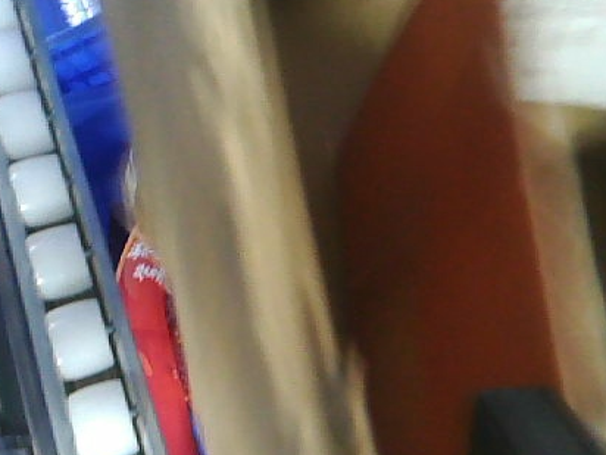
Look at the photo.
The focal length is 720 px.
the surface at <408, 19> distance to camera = 22.5 centimeters
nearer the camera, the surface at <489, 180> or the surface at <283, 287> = the surface at <283, 287>
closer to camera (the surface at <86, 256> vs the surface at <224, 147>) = the surface at <224, 147>
